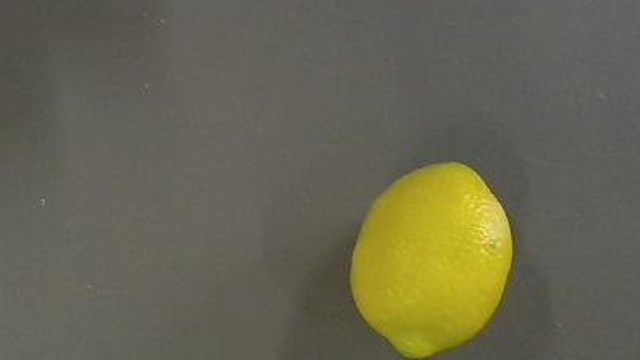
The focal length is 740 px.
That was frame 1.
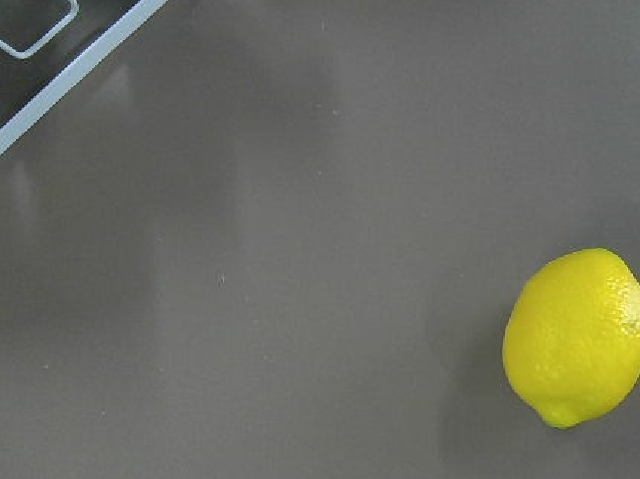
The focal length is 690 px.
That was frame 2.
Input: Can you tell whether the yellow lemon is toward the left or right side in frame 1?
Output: right
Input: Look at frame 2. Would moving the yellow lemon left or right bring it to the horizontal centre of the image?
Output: left
